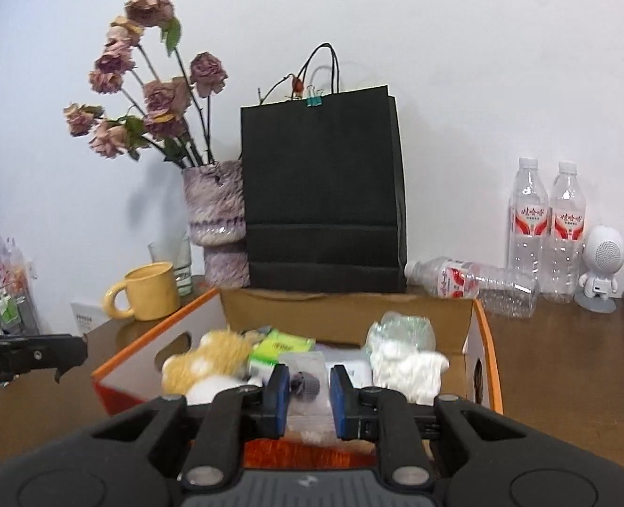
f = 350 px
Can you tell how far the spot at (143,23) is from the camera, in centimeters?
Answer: About 37.2 centimeters from the camera.
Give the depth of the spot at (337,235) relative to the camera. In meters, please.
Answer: About 0.534 meters from the camera.
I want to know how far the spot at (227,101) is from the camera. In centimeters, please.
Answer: I'd say 67.0 centimeters.
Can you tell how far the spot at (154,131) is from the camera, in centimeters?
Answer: 50.8 centimeters, roughly.
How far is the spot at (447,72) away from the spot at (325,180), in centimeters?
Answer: Around 28.6 centimeters.
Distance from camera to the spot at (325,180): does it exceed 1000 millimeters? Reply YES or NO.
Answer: NO.
